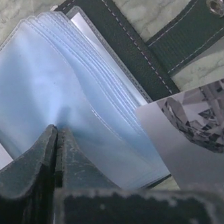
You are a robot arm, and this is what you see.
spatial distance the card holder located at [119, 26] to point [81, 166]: 80 mm
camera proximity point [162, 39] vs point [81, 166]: point [81, 166]
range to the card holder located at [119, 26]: 145 mm
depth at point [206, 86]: 86 mm
